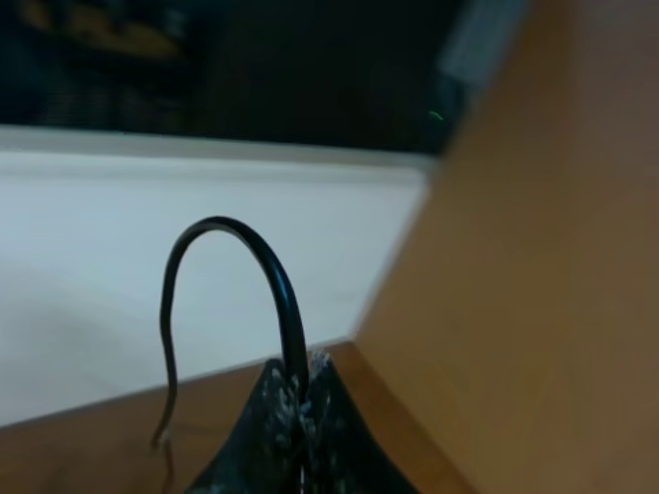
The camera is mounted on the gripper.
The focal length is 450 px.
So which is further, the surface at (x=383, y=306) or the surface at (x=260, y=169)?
The surface at (x=383, y=306).

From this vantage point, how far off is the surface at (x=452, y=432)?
76.1 cm.

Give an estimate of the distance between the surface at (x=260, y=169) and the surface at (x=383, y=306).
43.2 cm.

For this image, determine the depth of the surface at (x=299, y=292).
73.2 cm.

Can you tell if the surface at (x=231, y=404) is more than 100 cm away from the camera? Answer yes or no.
No.

